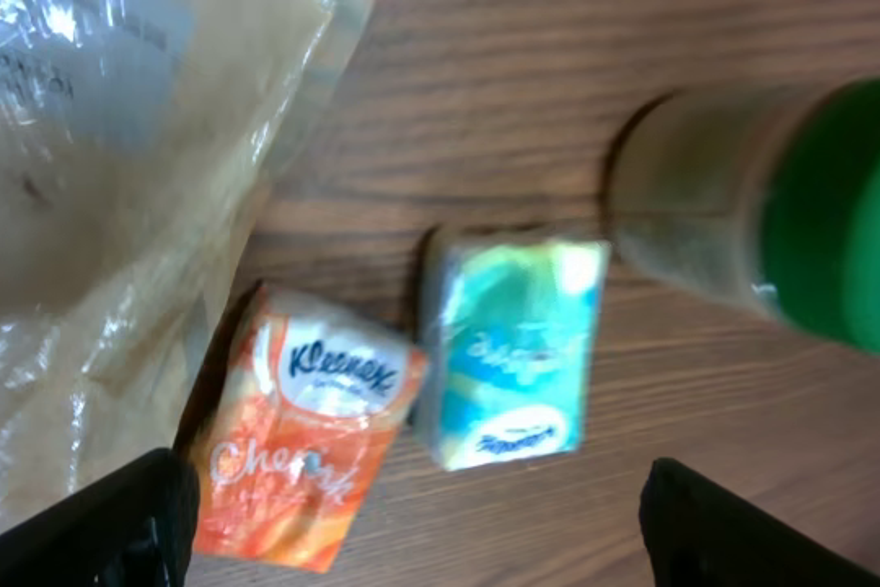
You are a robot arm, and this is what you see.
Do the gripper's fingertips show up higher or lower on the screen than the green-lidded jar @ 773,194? Lower.
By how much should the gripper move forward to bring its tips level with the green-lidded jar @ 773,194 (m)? Approx. 0.053m.
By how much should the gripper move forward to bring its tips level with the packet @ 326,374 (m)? Approx. 0.045m.
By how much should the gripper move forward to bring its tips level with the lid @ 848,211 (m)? Approx. 0.040m.
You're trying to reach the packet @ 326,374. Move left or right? Left.
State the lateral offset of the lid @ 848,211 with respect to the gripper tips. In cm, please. 9.5cm right.
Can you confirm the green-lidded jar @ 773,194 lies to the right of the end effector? Yes.
